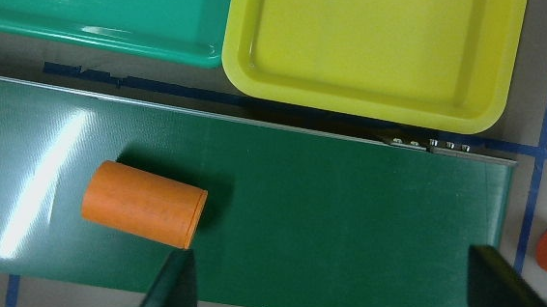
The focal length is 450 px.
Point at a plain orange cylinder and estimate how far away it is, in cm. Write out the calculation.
Location: (129, 199)
Edge pixels: (88, 187), (197, 220)
Apparent size = sqrt((197 - 88)^2 + (220 - 187)^2) = 114 px
Real size ≈ 8.4 cm
Depth = focal length * real size / apparent size = 450 * 8.4 / 114 = 33.2 cm
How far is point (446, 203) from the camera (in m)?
0.369
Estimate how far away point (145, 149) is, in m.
0.353
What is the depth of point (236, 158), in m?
0.357
